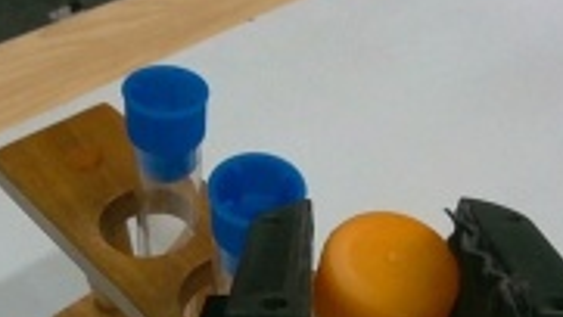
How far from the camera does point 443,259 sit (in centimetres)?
9.1

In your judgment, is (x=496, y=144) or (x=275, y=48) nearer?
(x=496, y=144)

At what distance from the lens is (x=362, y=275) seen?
3.43 inches

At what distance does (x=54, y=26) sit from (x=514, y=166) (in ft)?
0.92

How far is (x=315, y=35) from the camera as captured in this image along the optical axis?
1.256 ft

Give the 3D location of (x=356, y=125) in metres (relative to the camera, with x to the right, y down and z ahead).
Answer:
(0.036, -0.015, 0.324)

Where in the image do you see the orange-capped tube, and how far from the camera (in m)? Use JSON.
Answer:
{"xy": [384, 271], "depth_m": 0.088}

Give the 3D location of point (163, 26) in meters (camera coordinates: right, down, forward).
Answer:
(-0.070, -0.078, 0.424)

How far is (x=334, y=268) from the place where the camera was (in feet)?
0.29

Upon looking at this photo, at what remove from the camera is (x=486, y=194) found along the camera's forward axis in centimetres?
29.2

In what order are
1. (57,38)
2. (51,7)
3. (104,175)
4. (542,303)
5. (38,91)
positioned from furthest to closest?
(51,7) > (57,38) > (38,91) > (104,175) > (542,303)

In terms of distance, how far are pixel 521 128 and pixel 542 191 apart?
1.73 inches

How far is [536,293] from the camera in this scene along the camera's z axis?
0.239 ft

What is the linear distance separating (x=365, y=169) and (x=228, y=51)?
0.366 ft

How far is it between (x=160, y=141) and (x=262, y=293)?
0.209 ft

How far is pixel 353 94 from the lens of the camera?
34.3 cm

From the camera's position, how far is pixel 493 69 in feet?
1.19

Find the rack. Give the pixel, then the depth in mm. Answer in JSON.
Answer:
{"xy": [73, 169], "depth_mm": 170}

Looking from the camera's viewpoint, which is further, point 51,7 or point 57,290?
point 51,7
